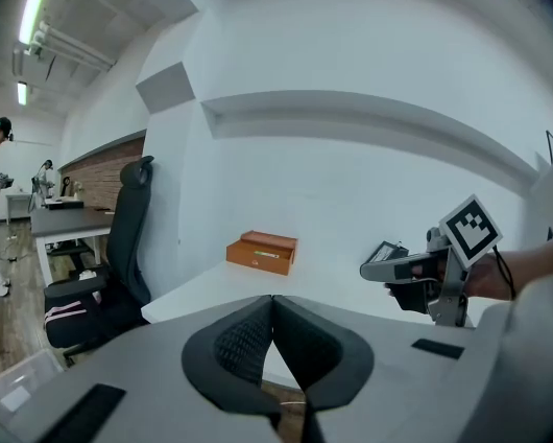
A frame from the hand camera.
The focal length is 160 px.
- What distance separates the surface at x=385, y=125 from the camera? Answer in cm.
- 68 centimetres
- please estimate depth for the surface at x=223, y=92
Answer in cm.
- 69 centimetres
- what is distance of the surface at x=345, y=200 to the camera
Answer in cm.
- 76 centimetres
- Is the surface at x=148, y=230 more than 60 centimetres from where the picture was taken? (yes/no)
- Yes
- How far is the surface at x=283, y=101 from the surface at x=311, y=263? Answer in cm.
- 85 centimetres
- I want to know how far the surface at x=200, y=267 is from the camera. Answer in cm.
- 97 centimetres
